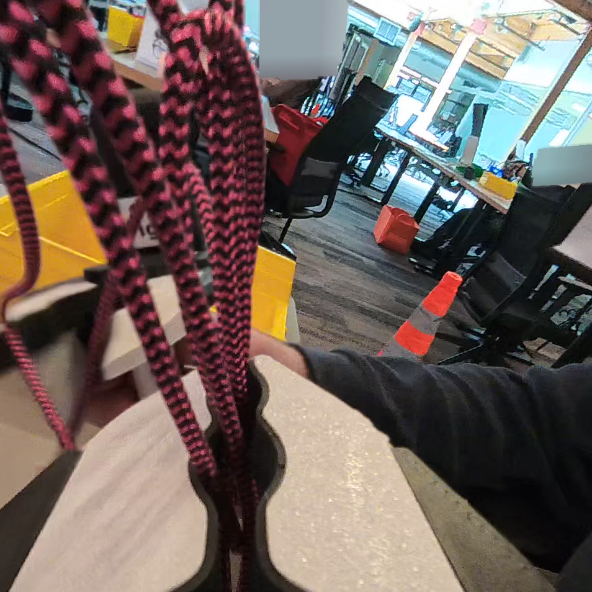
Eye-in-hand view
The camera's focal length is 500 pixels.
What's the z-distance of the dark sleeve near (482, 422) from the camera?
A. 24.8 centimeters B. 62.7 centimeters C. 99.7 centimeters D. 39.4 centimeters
D.
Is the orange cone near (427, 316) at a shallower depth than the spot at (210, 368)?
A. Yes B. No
B.
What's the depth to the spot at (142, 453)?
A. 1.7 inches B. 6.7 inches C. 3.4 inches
C.
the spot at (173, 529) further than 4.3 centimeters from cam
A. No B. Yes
B.
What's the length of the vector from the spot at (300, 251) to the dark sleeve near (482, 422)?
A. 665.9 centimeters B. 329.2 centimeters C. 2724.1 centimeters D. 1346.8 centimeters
B.
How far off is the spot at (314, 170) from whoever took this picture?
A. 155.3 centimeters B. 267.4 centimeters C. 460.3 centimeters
B.
